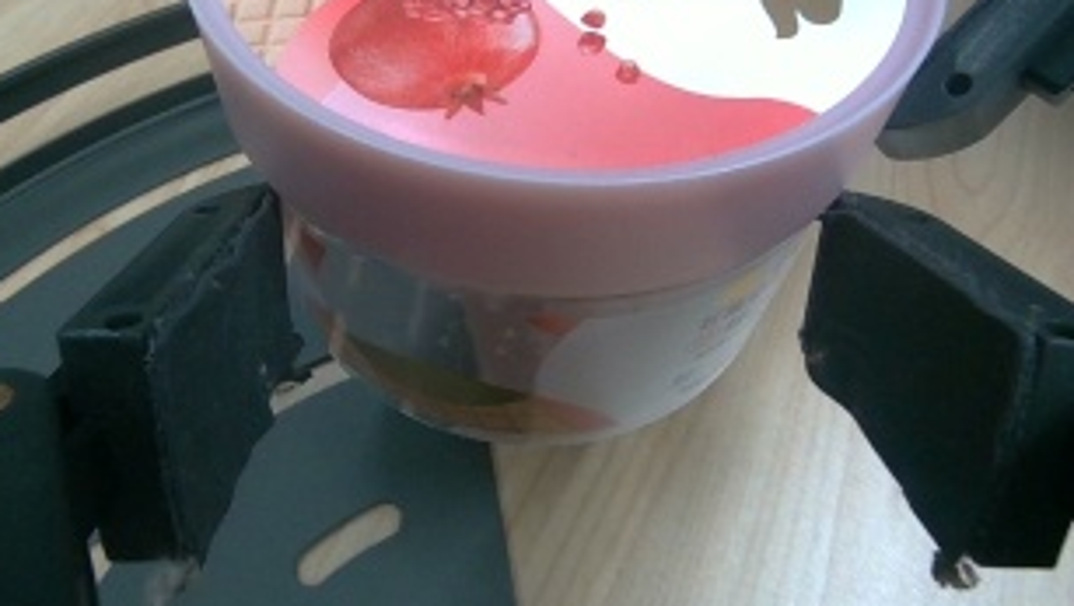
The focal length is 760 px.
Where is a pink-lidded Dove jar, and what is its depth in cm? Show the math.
Position in the image: (568, 1)
Endpoints: (229, 115), (886, 115)
Span in pixels = 886 - 229 = 657 px
True span ≈ 6.8 cm
Distance = focal length × true span / span in pixels = 760 × 6.8 / 657 = 7.9 cm
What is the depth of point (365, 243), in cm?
8.2
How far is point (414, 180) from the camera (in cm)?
7.1
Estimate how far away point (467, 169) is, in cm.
6.8
